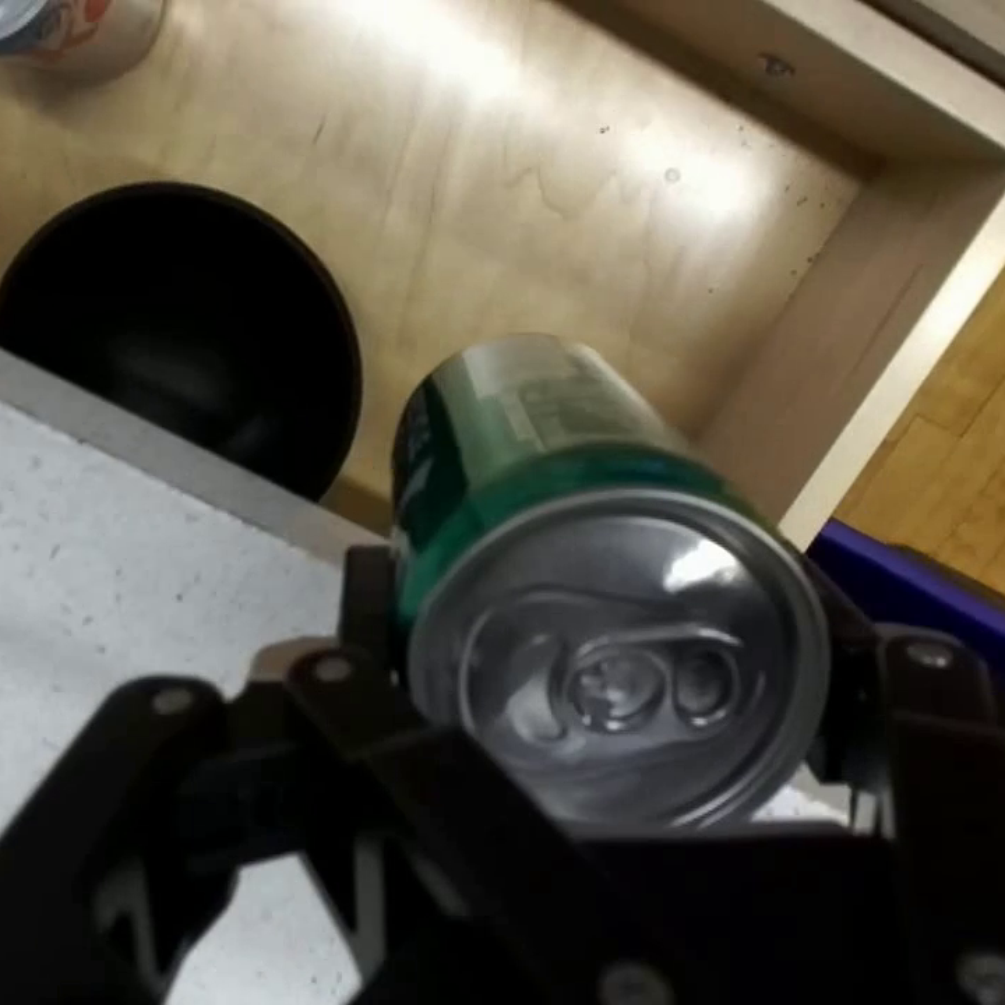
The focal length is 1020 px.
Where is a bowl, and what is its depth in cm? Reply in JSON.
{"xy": [177, 328], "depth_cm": 35.2}
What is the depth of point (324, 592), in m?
0.258
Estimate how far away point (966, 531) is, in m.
1.134
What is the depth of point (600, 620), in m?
0.137
